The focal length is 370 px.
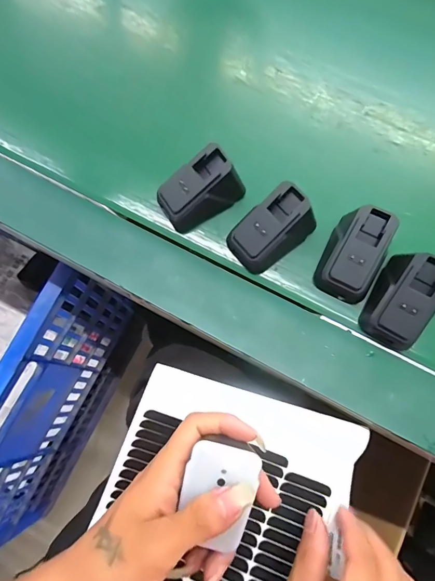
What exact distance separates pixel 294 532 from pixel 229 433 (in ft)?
0.334

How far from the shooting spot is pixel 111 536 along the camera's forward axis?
0.217 m

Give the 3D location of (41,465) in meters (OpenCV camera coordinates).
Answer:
(-0.278, 0.276, 0.590)

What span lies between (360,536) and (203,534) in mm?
109

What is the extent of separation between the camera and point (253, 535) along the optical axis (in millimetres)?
282

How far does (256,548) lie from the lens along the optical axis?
0.280 meters

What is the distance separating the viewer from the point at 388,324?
268 millimetres

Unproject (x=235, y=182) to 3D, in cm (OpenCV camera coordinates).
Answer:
(1.5, -8.7, 30.1)

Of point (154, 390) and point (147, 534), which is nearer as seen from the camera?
point (147, 534)

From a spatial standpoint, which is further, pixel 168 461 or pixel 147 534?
pixel 168 461

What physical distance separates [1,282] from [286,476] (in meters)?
0.639

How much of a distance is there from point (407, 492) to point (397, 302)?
1.387 ft

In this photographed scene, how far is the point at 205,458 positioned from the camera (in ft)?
0.764

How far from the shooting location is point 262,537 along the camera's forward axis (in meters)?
0.282

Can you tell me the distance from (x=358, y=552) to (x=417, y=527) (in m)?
0.607

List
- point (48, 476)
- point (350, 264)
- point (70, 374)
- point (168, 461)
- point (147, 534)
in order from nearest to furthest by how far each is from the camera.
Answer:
point (147, 534), point (168, 461), point (350, 264), point (70, 374), point (48, 476)

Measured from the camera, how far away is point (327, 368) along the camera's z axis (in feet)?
0.895

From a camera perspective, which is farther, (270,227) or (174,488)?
(270,227)

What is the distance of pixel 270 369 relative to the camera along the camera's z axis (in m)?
0.280

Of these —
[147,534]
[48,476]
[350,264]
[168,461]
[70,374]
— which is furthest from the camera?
[48,476]

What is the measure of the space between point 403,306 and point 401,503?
425 mm

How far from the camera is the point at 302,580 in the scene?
246mm

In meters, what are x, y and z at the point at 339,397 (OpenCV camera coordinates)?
(0.087, 0.076, 0.268)
